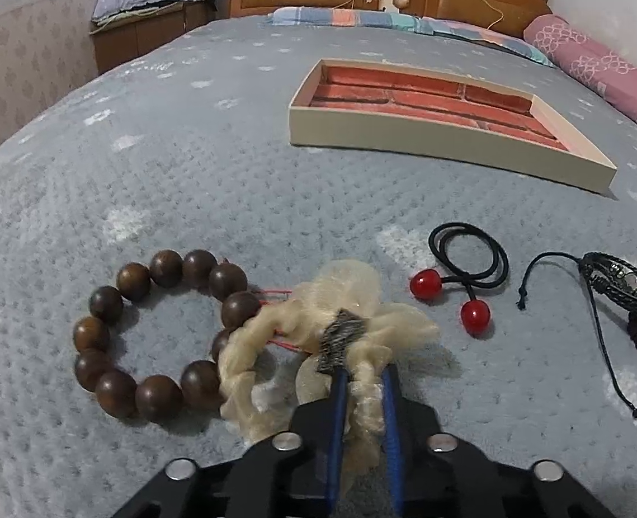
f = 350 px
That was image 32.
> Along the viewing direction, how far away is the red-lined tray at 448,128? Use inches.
10.4 in
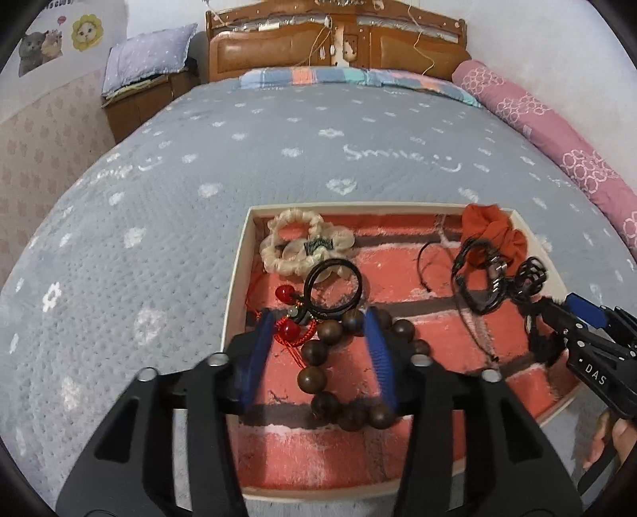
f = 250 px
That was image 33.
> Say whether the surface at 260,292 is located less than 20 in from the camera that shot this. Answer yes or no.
yes
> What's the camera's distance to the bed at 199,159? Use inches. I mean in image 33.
15.6 in
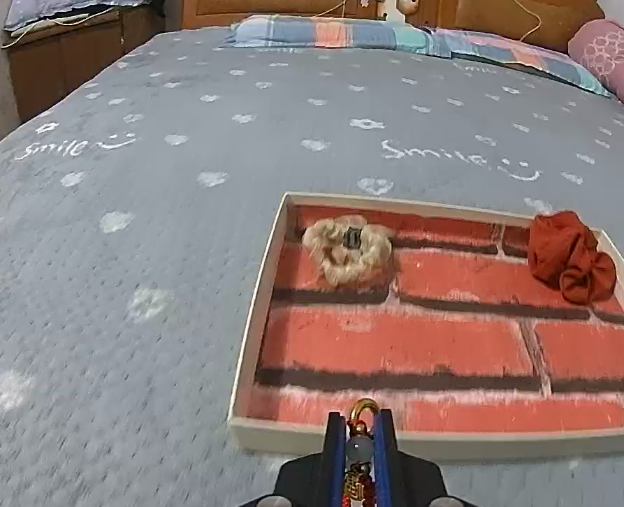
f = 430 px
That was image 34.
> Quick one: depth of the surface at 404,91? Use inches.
33.2 in
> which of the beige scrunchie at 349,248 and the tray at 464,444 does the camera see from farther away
the beige scrunchie
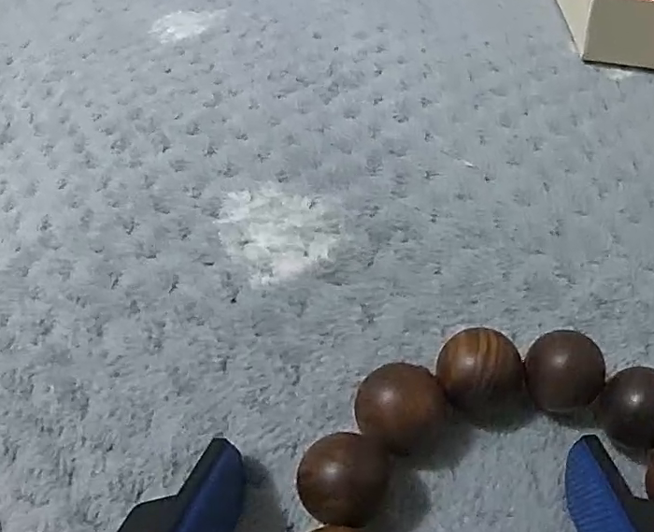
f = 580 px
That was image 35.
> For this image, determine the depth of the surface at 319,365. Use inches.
5.3 in
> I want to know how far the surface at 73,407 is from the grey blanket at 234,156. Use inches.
3.8 in
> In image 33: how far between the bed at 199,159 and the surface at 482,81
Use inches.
58.7 in
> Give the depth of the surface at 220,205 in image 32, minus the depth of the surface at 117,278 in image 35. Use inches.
2.7 in
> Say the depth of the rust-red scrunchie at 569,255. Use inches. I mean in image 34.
12.9 in
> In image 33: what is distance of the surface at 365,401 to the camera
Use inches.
5.8 in
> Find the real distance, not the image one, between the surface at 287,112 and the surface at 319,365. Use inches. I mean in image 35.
4.1 in
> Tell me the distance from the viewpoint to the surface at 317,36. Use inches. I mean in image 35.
9.5 in
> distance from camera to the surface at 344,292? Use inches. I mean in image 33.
8.2 in
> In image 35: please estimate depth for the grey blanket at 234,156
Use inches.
7.4 in
